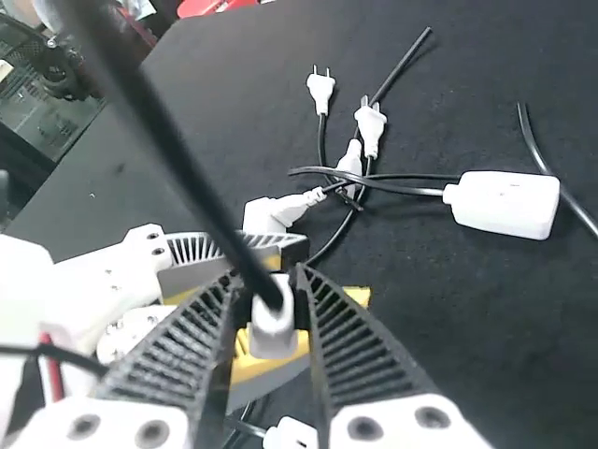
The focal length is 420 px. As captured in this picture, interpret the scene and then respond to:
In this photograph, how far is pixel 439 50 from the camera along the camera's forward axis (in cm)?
34.1

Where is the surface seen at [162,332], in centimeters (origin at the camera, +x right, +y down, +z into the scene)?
(-3.0, 2.6, 9.5)

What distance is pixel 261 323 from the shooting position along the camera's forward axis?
11.3 cm

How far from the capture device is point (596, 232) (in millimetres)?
210

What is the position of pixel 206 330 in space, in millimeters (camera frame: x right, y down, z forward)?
(-20, 26, 98)

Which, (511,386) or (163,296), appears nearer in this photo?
(163,296)

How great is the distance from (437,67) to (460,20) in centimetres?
5.2

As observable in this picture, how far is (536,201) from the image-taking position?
0.21 metres

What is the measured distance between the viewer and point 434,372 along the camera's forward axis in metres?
0.22

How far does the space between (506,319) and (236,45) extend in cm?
45.6

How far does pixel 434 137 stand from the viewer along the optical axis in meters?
0.30

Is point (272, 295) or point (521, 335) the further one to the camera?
point (521, 335)

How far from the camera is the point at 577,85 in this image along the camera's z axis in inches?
10.22

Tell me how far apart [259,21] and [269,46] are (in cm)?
7.3

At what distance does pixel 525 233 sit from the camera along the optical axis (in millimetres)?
224

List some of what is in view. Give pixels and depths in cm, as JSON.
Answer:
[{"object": "white two-prong plug", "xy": [270, 324], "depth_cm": 11.4}]

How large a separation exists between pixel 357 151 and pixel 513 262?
13.6 centimetres

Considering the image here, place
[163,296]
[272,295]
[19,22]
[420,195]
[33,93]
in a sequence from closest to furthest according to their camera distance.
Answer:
[272,295], [163,296], [420,195], [19,22], [33,93]
